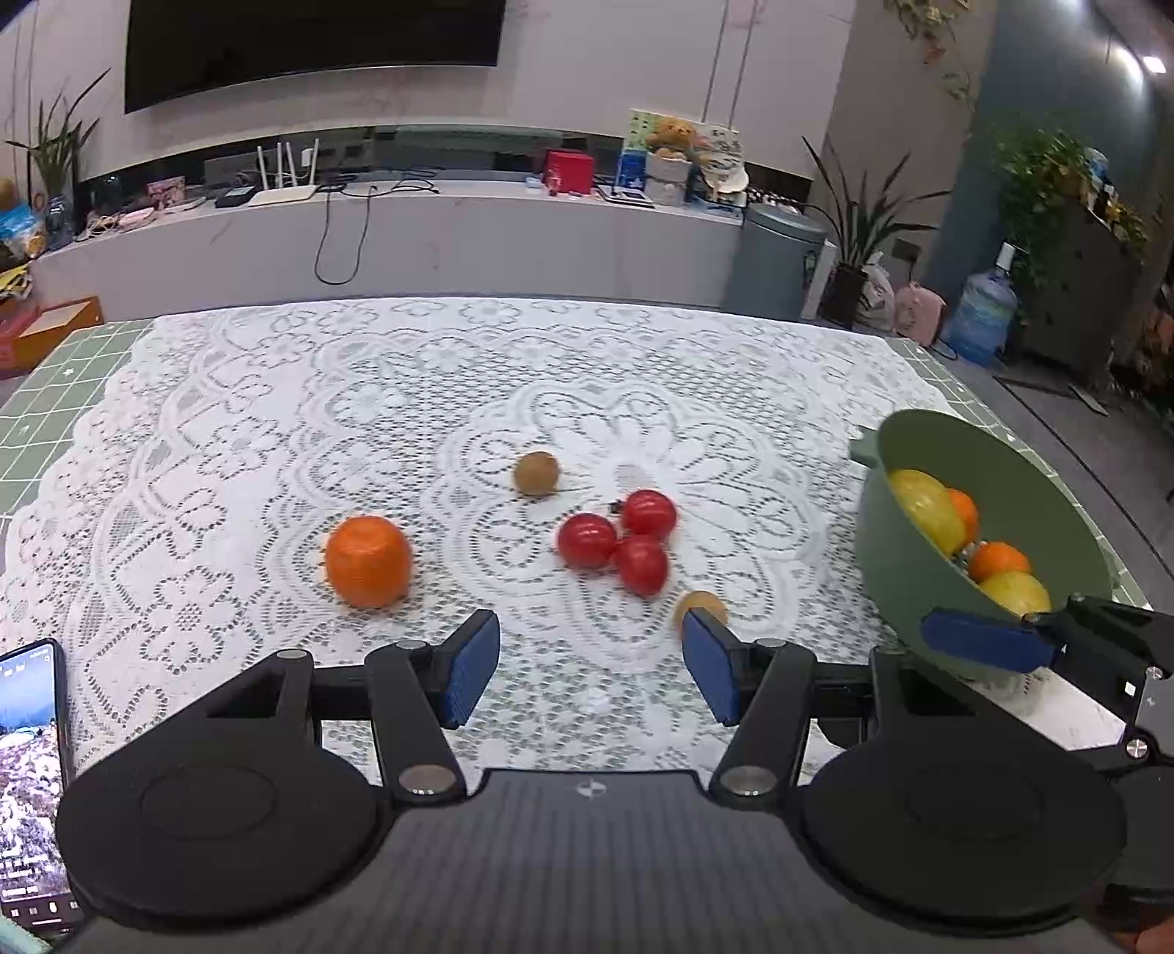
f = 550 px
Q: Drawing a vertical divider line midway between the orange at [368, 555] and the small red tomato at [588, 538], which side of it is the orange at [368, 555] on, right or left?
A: Left
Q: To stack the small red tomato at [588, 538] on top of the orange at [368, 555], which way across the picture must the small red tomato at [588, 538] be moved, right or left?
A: Left
